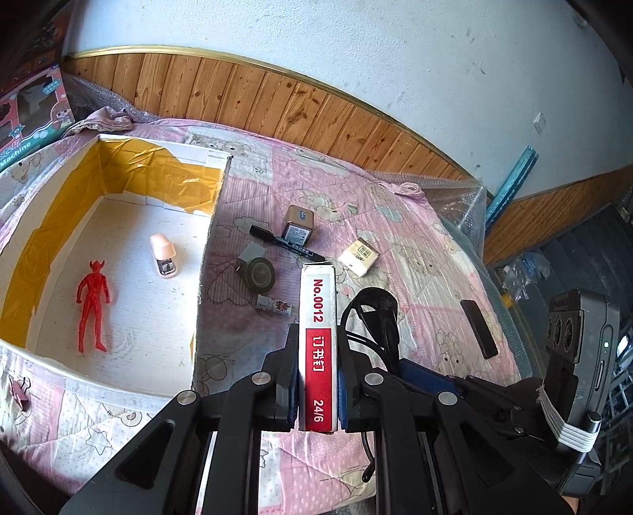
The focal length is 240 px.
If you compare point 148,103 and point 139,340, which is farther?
point 148,103

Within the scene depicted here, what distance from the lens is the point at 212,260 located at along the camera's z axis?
0.323m

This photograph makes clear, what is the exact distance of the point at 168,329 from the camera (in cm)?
23.4

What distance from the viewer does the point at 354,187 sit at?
694 millimetres

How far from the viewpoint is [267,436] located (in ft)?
0.685

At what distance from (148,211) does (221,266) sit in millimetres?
164

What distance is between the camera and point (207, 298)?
0.927 ft

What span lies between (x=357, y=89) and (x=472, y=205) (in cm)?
72.1

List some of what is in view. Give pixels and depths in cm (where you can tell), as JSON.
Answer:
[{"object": "quilt", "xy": [395, 254], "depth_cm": 55.0}, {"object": "cardboard box", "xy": [205, 254]}]

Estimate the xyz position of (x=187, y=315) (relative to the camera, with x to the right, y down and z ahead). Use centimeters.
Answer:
(-15.4, 5.6, 25.7)

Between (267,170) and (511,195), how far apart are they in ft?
3.693

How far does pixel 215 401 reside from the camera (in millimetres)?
69

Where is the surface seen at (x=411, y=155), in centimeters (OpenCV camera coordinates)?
(33.8, -40.4, 75.5)

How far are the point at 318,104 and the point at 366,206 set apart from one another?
330mm

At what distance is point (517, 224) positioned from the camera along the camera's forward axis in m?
1.177

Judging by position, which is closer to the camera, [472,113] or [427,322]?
[427,322]

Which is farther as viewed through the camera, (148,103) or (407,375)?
(148,103)

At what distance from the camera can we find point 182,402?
0.061 meters
